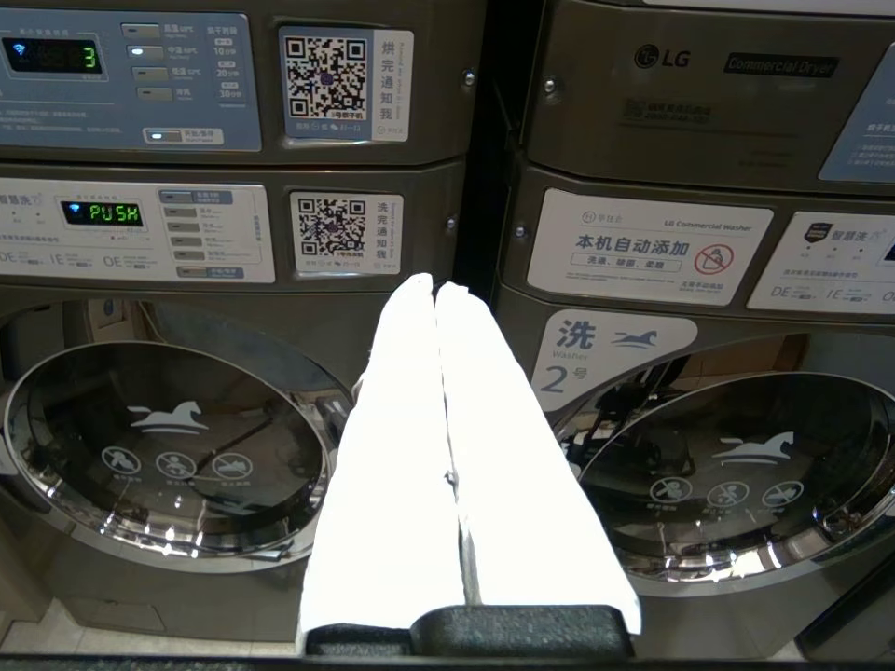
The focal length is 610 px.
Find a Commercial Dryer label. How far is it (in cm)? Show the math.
Position in the image: (644, 250)
Edges: (535, 238), (751, 259)
Apparent span = √((751 - 535)² + (259 - 238)²) = 217 px
Actual span ≈ 19.6 cm
Depth = focal length × actual span / apparent span = 610 × 19.6 / 217 = 55.1 cm
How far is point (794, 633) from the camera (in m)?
1.06
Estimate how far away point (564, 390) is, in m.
0.68
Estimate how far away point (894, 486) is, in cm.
77.5
